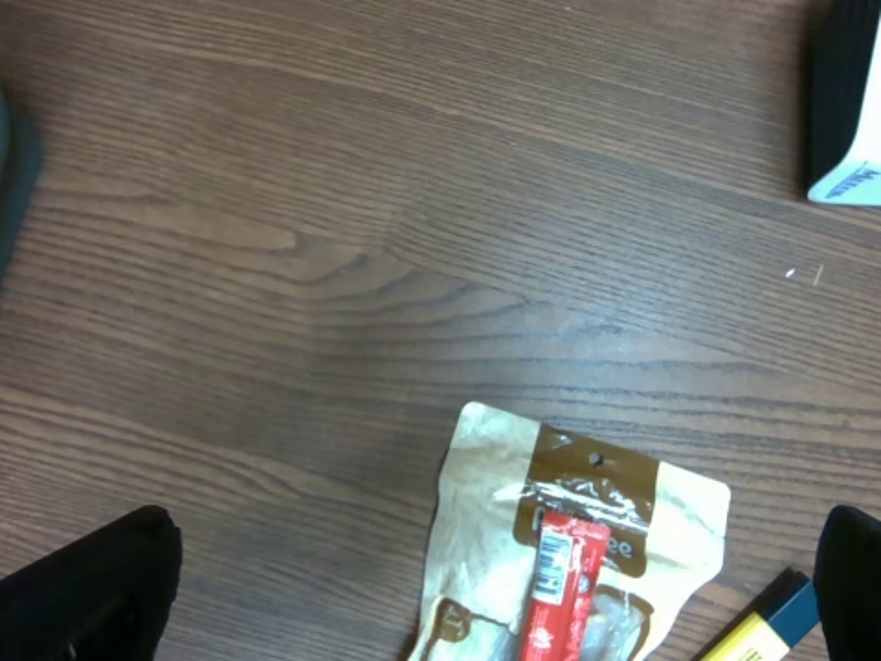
Q1. Does the hand have to go higher or lower in its camera image to point at the yellow highlighter?
(A) down (B) up
A1. A

Q2. Align with the yellow highlighter: left or right?
(A) right (B) left
A2. A

Q3. Along the approach direction, how far must the gripper still advance to reach the yellow highlighter?
(A) 90 millimeters (B) 142 millimeters
A3. B

